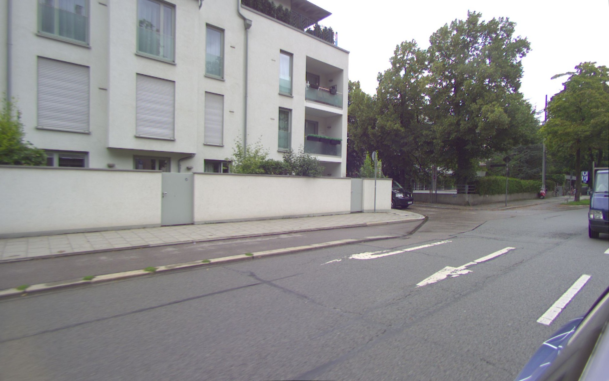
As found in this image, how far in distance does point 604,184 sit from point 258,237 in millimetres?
11419

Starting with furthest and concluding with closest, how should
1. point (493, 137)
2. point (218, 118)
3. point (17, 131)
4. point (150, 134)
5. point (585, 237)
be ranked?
1. point (493, 137)
2. point (218, 118)
3. point (150, 134)
4. point (585, 237)
5. point (17, 131)

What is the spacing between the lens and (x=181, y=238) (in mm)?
7819

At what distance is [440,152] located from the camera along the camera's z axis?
79.1ft

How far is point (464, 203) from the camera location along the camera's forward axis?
78.9 feet

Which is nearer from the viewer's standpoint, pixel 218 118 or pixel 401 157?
pixel 218 118

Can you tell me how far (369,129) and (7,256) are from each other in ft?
81.9

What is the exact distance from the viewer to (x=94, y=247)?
655 centimetres

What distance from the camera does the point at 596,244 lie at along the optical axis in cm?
819

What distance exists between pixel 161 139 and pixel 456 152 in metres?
20.5

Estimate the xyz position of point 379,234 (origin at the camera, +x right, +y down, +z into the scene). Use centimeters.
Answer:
(255, 149, 1018)

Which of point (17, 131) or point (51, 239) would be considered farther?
point (17, 131)

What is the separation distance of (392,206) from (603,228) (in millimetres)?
11610

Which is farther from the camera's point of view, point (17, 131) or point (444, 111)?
point (444, 111)

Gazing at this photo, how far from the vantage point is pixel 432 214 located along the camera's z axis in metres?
17.0

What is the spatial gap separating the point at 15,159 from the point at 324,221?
29.5ft

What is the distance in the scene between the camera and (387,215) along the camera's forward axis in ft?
48.1

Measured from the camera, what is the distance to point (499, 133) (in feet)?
72.4

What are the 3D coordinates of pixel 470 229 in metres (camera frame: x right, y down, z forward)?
(6.16, 1.47, 11.41)

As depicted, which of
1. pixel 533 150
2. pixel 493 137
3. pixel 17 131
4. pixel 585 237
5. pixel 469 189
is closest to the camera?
pixel 17 131

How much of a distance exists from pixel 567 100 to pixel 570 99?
522mm

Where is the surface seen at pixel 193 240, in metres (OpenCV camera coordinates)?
(-2.64, 1.28, 7.76)

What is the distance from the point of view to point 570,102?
2640 centimetres
